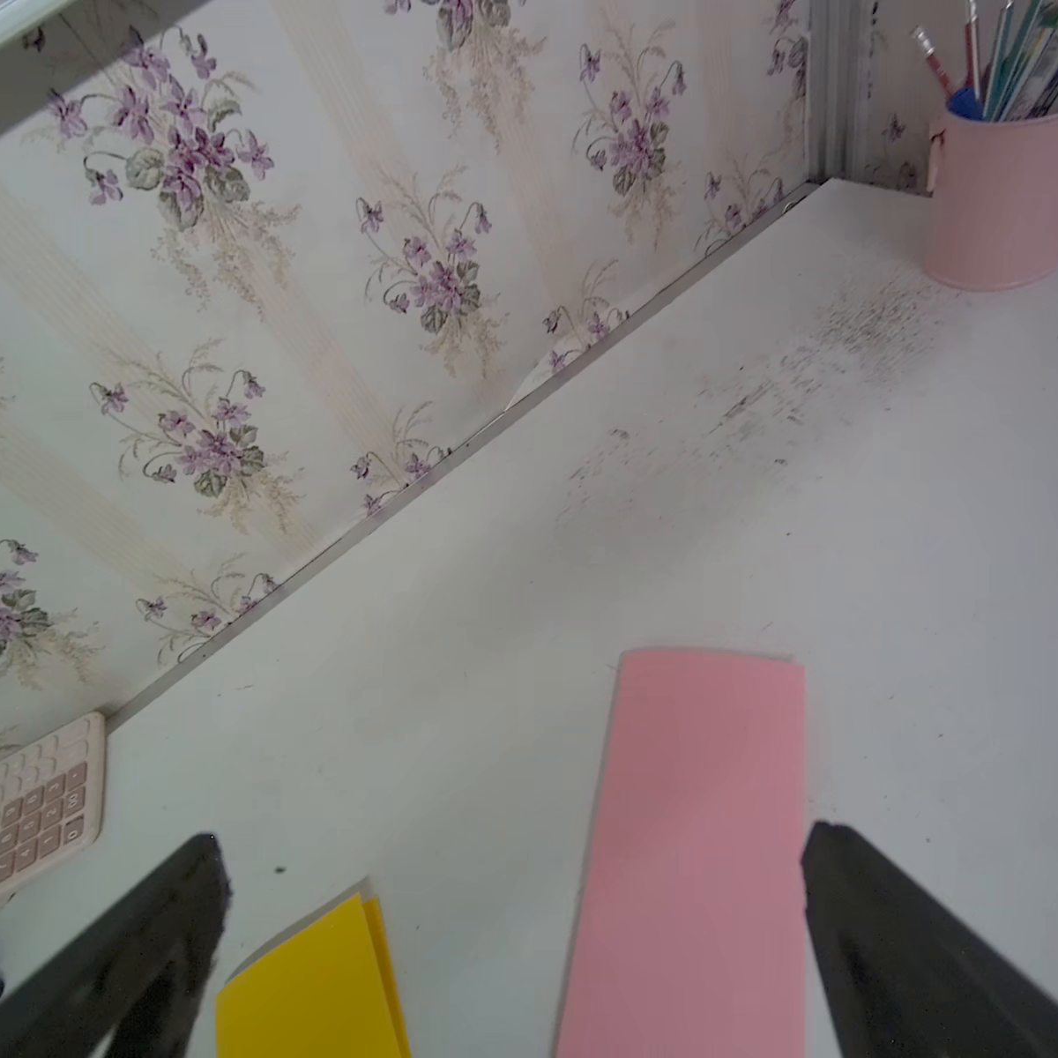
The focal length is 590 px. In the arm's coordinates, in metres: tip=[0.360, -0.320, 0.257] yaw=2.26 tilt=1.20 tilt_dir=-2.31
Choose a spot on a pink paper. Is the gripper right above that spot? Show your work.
Pink paper: pixel (689, 957)
Where the gripper would land: (711, 992)
Error right in the picture: about -0.008 m
Error up in the picture: about 0.013 m
Picture right, in the arm's axes = (cos(yaw), sin(yaw)) = (cos(2.26), sin(2.26)) = (-0.636, 0.772)
Picture up, in the arm's axes = (-sin(yaw), cos(yaw)) = (-0.772, -0.636)
Move = error right * picture right + error up * picture up = -0.008 * (-0.636, 0.772) + 0.013 * (-0.772, -0.636) = (-0.005, -0.014) m
New position = tip + move = (0.360, -0.320) + (-0.005, -0.014) = (0.355, -0.334) m
Distance to move = sqrt((-0.005)^2 + (-0.014)^2) = 0.015 m
Lined up (within 0.02 m)? 0.015 < 0.02, so yes
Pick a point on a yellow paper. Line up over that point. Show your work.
Yellow paper: pixel (308, 1001)
Where the gripper would land: (711, 992)
Error right in the picture: about -0.218 m
Error up in the picture: about 0.002 m
Picture right, in the arm's axes = (cos(yaw), sin(yaw)) = (cos(2.26), sin(2.26)) = (-0.636, 0.772)
Picture up, in the arm's axes = (-sin(yaw), cos(yaw)) = (-0.772, -0.636)
Move = error right * picture right + error up * picture up = -0.218 * (-0.636, 0.772) + 0.002 * (-0.772, -0.636) = (0.137, -0.170) m
New position = tip + move = (0.360, -0.320) + (0.137, -0.170) = (0.497, -0.490) m
Distance to move = sqrt(0.137^2 + (-0.170)^2) = 0.218 m
Already lined up (within 0.02 m)? 0.218 >= 0.02, so no
